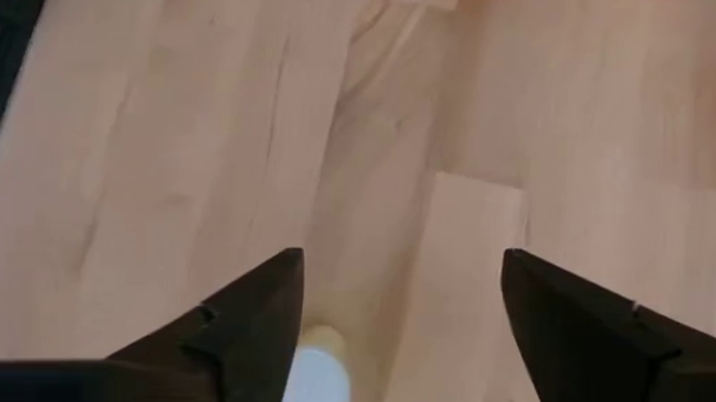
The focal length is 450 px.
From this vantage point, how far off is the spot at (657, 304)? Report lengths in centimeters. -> 19.7
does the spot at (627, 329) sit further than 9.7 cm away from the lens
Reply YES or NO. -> NO.
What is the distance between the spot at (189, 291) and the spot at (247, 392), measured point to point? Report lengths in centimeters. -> 14.1
